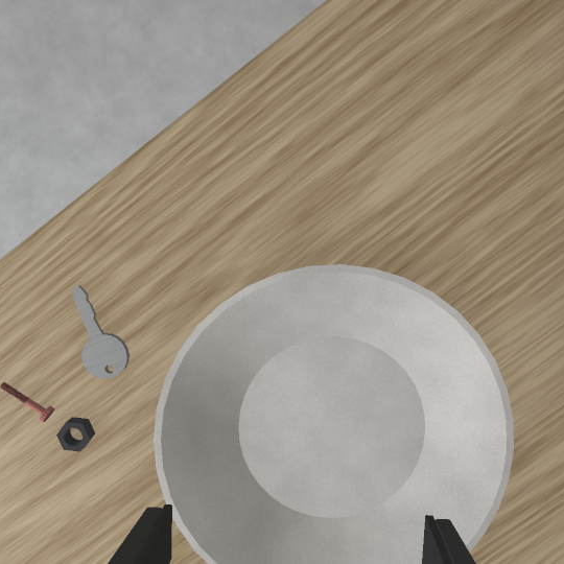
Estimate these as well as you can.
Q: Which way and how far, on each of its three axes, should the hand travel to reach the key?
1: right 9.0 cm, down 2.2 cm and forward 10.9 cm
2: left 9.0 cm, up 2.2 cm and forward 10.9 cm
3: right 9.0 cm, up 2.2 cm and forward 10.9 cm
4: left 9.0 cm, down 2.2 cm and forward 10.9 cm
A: 2: left 9.0 cm, up 2.2 cm and forward 10.9 cm
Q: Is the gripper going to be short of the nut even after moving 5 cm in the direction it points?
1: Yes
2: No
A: 1: Yes
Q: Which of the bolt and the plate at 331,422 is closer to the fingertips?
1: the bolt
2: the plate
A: 2: the plate
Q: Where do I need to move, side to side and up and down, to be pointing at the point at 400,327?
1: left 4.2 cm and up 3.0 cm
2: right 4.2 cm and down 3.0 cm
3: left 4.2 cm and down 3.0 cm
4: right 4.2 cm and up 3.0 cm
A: 4: right 4.2 cm and up 3.0 cm
